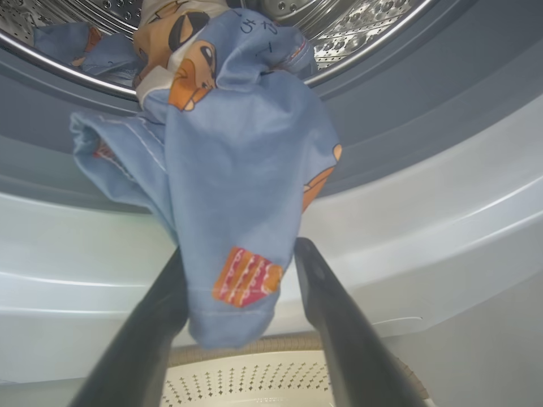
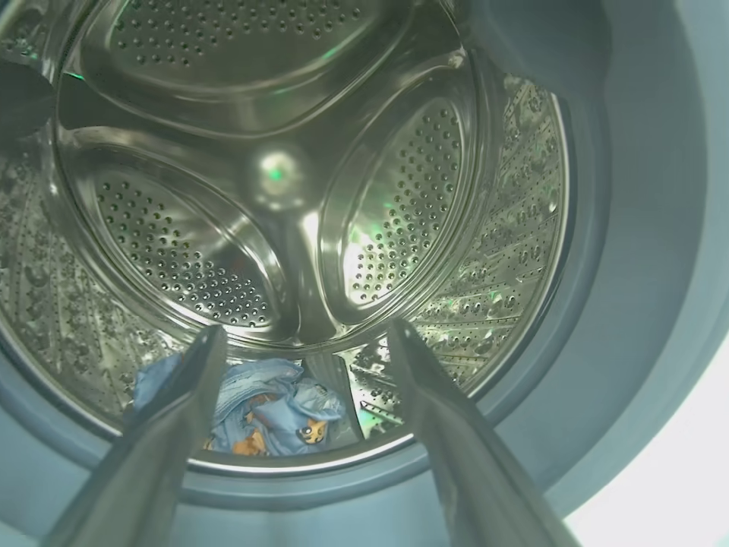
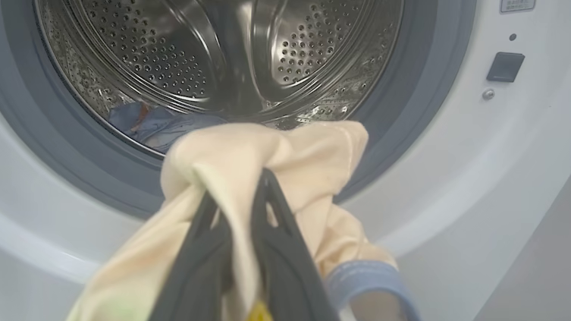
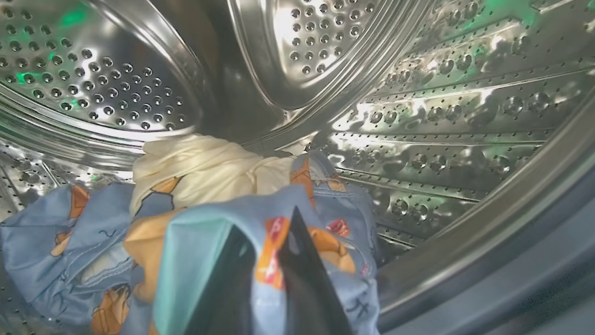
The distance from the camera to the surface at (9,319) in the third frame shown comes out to thirty-six centimetres.
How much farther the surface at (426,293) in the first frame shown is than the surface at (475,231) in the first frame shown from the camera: six centimetres.
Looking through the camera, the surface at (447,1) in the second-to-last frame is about twenty-five centimetres away.
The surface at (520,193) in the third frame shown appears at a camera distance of thirty-five centimetres.
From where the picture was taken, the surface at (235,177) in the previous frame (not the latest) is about nine centimetres away.
